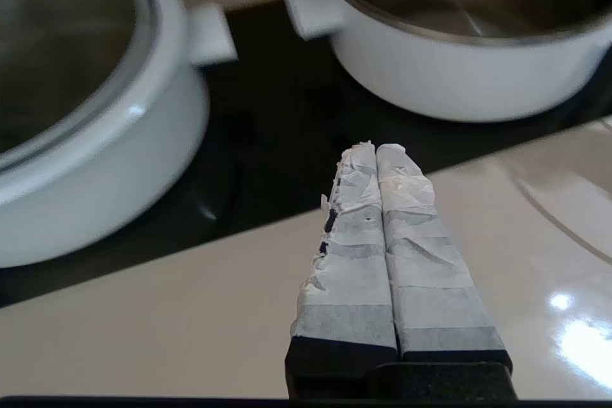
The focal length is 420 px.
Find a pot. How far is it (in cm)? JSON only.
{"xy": [469, 54], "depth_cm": 35.8}
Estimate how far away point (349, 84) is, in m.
0.49
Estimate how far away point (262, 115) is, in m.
0.47
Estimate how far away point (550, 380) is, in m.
0.31
